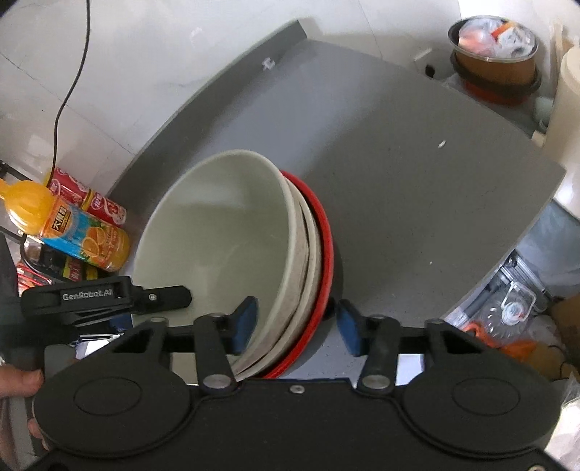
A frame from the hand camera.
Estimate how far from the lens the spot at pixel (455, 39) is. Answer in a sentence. The range from the camera to the spot at pixel (455, 39) is 417 mm.
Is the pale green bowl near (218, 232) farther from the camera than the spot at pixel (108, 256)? nope
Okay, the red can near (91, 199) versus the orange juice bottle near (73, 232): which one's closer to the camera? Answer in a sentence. Of the red can near (91, 199) and the orange juice bottle near (73, 232), nearest the camera position is the orange juice bottle.
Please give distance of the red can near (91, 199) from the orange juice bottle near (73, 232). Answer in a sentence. The Euclidean distance from the red can near (91, 199) to the orange juice bottle near (73, 232) measures 116 mm.
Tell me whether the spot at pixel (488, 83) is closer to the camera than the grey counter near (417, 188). nope
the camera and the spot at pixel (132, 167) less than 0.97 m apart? yep
